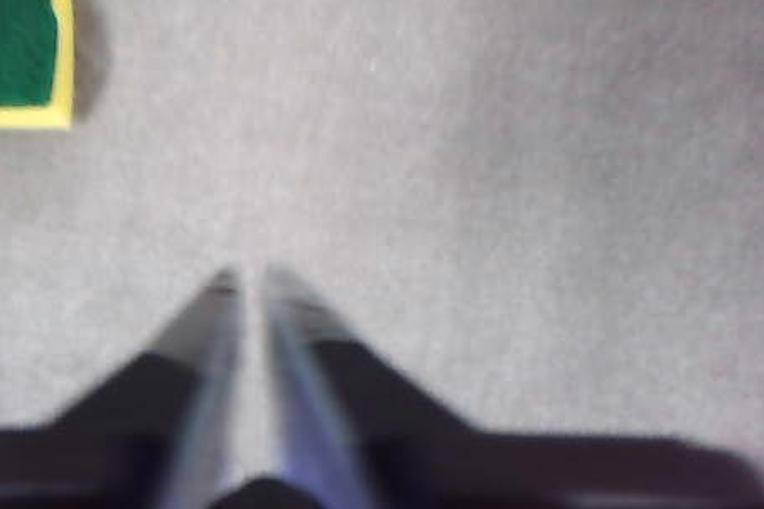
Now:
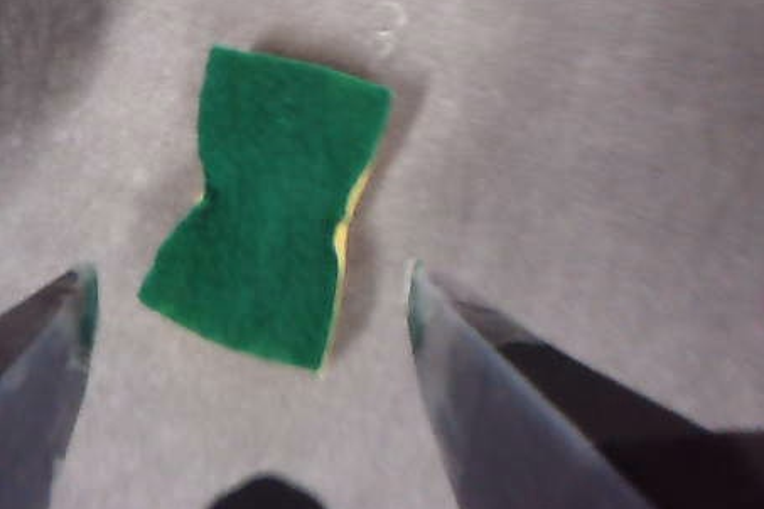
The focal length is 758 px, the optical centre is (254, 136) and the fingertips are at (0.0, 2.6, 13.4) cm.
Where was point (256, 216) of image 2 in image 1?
out of view
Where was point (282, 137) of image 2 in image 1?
out of view
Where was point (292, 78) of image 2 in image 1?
out of view
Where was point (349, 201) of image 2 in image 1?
out of view
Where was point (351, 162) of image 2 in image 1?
out of view
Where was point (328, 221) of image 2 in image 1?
out of view
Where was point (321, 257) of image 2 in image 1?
[39, 16]
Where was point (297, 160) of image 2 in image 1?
out of view
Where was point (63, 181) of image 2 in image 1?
out of view
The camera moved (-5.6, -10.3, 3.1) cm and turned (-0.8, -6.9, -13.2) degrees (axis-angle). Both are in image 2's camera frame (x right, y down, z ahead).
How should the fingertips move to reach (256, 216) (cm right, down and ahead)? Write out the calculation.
Same point in image 1: out of view, so can't triangulate
Estimated depth ≈ 26.3 cm
Right of the camera = (x - centre x) * depth / focal length = (256 - 254) * 26.3 / 758 = 0.1 cm
Down from the camera = (y - centre y) * depth / focal length = (216 - 136) * 26.3 / 758 = 2.8 cm
Offset = (right, down, depth) - fingertips = (0.1, 2.8, 26.3) - (0.0, 2.6, 13.4) = (0.1, 0.2, 12.9) cm
If I closed now, would that point be between the fingertips? no
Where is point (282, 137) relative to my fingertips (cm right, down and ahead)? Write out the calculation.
Same point in image 1: out of view, so can't triangulate
Estimated depth ≈ 26.6 cm
Right of the camera = (x - centre x) * depth / focal length = (282 - 254) * 26.6 / 758 = 1.0 cm
Down from the camera = (y - centre y) * depth / focal length = (137 - 136) * 26.6 / 758 = 0.0 cm
Offset = (right, down, depth) - fingertips = (1.0, 0.0, 26.6) - (0.0, 2.6, 13.4) = (1.0, -2.6, 13.2) cm
If I closed now, would that point be between the fingertips? no
